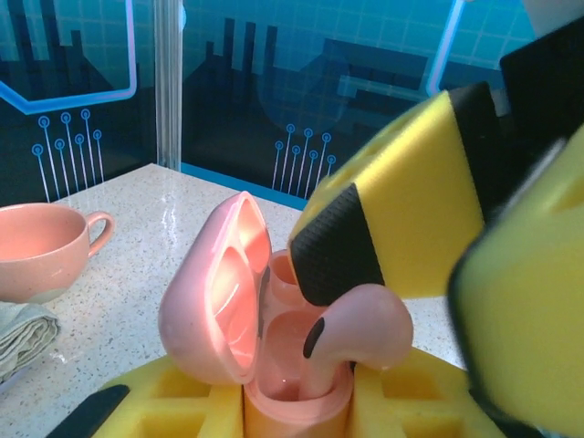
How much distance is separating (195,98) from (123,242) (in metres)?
0.368

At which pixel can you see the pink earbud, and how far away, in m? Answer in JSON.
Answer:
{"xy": [359, 324], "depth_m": 0.058}

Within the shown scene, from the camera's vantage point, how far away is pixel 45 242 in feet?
1.382

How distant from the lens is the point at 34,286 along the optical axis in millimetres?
352

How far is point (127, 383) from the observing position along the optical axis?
0.065 metres

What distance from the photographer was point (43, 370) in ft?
1.046

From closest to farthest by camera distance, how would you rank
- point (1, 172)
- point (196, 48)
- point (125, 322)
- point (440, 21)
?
1. point (125, 322)
2. point (1, 172)
3. point (440, 21)
4. point (196, 48)

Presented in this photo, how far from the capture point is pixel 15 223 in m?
0.403

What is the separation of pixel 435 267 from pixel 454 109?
41 mm

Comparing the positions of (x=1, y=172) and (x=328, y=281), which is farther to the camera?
(x=1, y=172)

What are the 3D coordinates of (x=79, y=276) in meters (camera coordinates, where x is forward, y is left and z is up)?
(0.431, 0.260, -0.072)

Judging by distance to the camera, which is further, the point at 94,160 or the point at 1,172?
the point at 94,160

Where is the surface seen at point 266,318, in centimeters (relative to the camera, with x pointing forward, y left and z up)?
(7.6, 0.5, -2.1)

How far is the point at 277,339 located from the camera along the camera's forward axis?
0.243 ft

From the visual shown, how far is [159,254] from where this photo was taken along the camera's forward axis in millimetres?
495

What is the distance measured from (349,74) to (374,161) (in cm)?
58.5

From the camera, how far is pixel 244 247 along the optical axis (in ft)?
0.258

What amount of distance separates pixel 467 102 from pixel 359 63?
1.846ft
